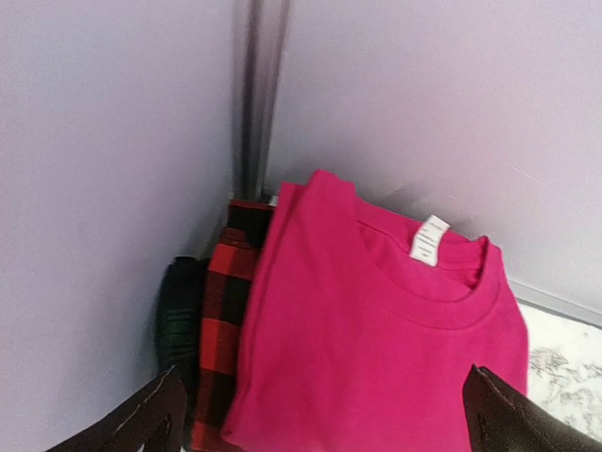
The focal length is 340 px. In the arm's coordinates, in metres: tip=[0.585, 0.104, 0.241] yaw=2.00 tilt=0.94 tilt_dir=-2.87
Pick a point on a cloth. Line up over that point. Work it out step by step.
Cloth: at (231, 268)
Where the gripper would land: (285, 390)
Error right in the image ~ -0.042 m
Error up in the image ~ 0.088 m
Image right, in the arm's axes = (cos(yaw), sin(yaw)) = (cos(2.00), sin(2.00)) = (-0.416, 0.909)
Image up, in the arm's axes = (-sin(yaw), cos(yaw)) = (-0.909, -0.416)
Move = error right * image right + error up * image up = -0.042 * (-0.416, 0.909) + 0.088 * (-0.909, -0.416) = (-0.063, -0.075) m
Target = tip + move = (0.585, 0.104) + (-0.063, -0.075) = (0.522, 0.029) m
Length of the move = sqrt((-0.063)**2 + (-0.075)**2) = 0.098 m
Lined up to begin with (within 0.02 m)? 0.098 >= 0.02, so no
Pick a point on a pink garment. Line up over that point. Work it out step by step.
Pink garment: at (362, 336)
Where the gripper would land: (285, 390)
Error right in the image ~ 0.051 m
Error up in the image ~ 0.035 m
Image right, in the arm's axes = (cos(yaw), sin(yaw)) = (cos(2.00), sin(2.00)) = (-0.416, 0.909)
Image up, in the arm's axes = (-sin(yaw), cos(yaw)) = (-0.909, -0.416)
Move = error right * image right + error up * image up = 0.051 * (-0.416, 0.909) + 0.035 * (-0.909, -0.416) = (-0.053, 0.032) m
Target = tip + move = (0.585, 0.104) + (-0.053, 0.032) = (0.532, 0.136) m
Length of the move = sqrt((-0.053)**2 + 0.032**2) = 0.062 m
Lined up to begin with (within 0.02 m)? 0.062 >= 0.02, so no
